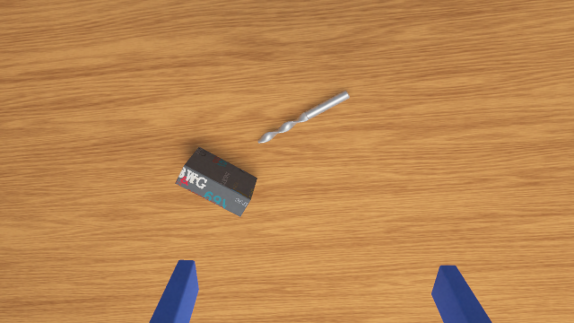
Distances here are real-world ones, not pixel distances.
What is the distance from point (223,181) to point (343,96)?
14.6 centimetres
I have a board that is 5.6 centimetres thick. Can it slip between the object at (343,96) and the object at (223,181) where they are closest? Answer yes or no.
No
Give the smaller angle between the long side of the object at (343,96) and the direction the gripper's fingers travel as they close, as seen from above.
31 degrees
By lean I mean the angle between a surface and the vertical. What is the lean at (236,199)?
89 degrees
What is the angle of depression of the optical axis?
67 degrees
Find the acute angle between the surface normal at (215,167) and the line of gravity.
90 degrees
